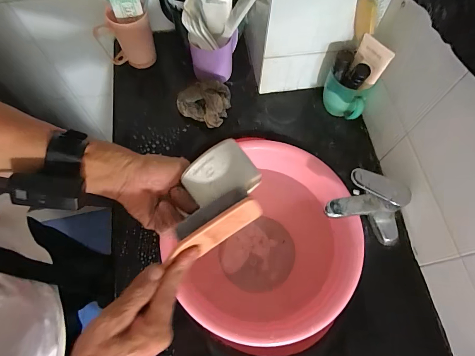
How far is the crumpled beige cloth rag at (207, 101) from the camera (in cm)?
60.1
